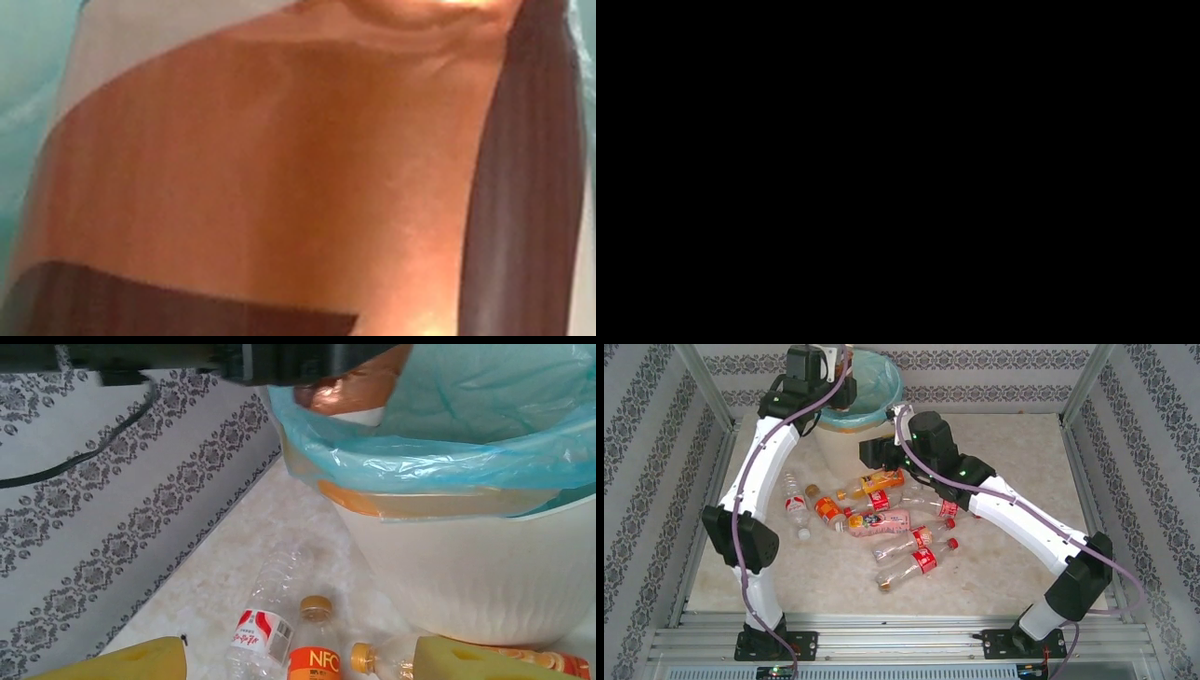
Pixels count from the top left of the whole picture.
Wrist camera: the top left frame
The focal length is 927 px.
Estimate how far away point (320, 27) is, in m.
0.07
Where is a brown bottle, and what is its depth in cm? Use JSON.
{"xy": [313, 148], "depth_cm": 6.4}
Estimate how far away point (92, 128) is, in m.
0.07
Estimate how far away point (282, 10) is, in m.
0.07
